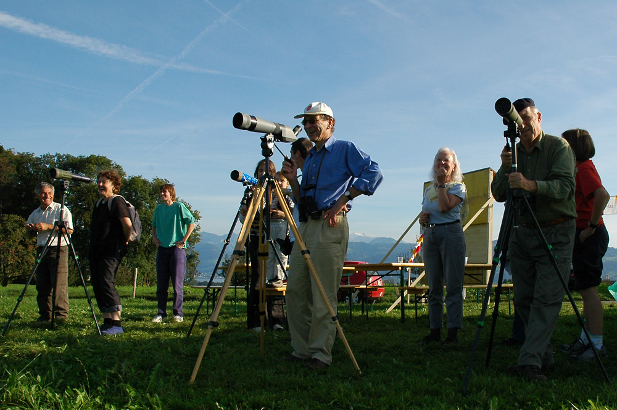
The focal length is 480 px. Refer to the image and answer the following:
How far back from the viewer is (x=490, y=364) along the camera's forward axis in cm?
397

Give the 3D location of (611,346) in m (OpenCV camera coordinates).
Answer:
(3.02, 1.41, 4.80)

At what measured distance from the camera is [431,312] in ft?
16.9

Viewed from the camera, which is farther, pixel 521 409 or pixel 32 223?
pixel 32 223

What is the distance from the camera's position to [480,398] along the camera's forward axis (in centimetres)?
295

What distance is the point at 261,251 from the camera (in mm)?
4367

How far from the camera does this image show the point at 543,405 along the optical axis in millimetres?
2842

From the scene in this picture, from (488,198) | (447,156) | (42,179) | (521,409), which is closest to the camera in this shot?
(521,409)

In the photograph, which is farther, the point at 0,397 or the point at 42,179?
the point at 42,179

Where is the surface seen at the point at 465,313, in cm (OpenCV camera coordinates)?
(247, 171, 757)

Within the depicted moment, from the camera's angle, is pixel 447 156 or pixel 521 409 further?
pixel 447 156

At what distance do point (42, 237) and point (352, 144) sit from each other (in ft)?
16.7

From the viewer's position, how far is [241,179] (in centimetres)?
431

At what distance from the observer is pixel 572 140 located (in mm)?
4801

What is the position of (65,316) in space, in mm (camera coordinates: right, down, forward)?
(-3407, 1567, 6754)

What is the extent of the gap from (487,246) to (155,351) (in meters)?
8.41

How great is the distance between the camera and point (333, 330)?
4004 mm

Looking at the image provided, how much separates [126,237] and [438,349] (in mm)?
3909

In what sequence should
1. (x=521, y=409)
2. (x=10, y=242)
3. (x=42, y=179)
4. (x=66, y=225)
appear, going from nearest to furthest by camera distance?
(x=521, y=409)
(x=66, y=225)
(x=10, y=242)
(x=42, y=179)

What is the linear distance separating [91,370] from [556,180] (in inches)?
147

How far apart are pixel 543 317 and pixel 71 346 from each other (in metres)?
4.14

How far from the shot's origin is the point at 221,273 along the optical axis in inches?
364

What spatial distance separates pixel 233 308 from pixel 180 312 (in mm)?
2081
